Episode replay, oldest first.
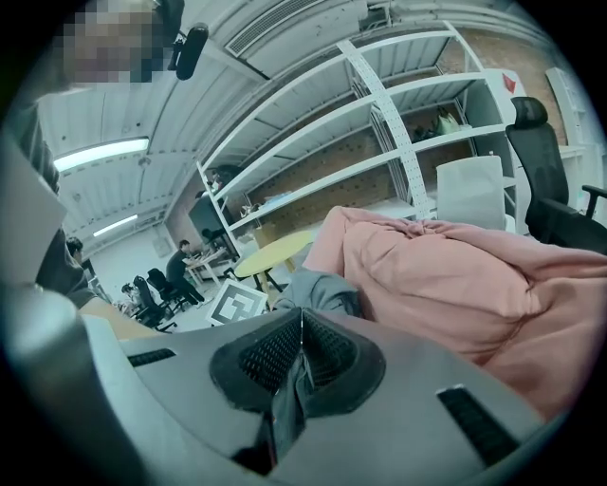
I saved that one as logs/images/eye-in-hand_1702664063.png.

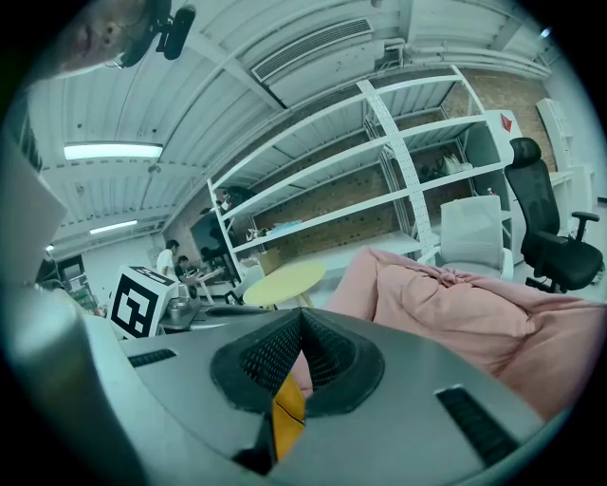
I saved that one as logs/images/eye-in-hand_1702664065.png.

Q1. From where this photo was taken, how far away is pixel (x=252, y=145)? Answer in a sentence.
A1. Its depth is about 6.4 feet.

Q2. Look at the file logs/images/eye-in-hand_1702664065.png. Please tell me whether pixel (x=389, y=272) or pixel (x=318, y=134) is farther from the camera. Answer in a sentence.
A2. Pixel (x=318, y=134) sits farther back.

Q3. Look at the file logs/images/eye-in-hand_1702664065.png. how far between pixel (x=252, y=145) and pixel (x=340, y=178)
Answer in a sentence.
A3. The distance is about 4.9 feet.

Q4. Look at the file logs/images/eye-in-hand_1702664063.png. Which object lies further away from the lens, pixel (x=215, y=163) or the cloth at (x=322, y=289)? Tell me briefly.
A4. Farther: pixel (x=215, y=163)

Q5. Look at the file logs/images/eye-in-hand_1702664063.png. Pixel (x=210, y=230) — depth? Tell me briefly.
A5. About 7.2 feet from the camera.

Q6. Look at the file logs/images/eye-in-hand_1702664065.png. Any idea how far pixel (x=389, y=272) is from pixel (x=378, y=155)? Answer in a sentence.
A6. It's about 4.4 feet.

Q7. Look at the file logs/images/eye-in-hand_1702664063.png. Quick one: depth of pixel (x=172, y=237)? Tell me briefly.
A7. 13.7 feet.

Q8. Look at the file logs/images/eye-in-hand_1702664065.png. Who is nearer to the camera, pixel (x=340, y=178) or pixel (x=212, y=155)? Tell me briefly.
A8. pixel (x=340, y=178)

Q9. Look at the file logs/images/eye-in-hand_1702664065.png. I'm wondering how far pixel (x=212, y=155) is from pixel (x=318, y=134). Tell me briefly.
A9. Just about 7.2 feet.

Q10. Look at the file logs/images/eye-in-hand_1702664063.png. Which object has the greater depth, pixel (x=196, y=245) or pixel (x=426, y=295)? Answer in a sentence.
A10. Pixel (x=196, y=245), it's more distant.

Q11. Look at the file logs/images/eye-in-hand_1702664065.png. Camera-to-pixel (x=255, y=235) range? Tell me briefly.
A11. About 5.4 feet.

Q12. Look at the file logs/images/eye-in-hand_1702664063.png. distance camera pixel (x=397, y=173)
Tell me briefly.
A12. Looks like 4.1 feet.

